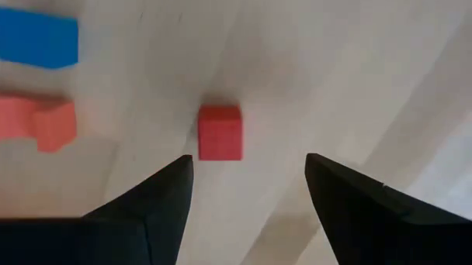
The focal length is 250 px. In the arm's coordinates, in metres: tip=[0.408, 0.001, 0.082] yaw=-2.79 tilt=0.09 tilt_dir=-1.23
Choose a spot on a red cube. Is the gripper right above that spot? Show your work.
Red cube: at (220, 132)
Spot straight below the gripper: (239, 132)
Error right in the image ≈ -0.013 m
Error up in the image ≈ 0.000 m
Image right, in the arm's axes = (cos(yaw), sin(yaw)) = (cos(-2.79), sin(-2.79)) = (-0.939, -0.344)
Image up, in the arm's axes = (-sin(yaw), cos(yaw)) = (0.344, -0.939)
Move = error right · image right + error up · image up = -0.013 · (-0.939, -0.344) + 0.000 · (0.344, -0.939) = (0.012, 0.004) m
Goal = tip + move = (0.408, 0.001) + (0.012, 0.004) = (0.420, 0.005) m
Length of the move = √(0.012² + 0.004²) = 0.013 m
Lined up (within 0.02 m)? 0.013 < 0.02, so yes
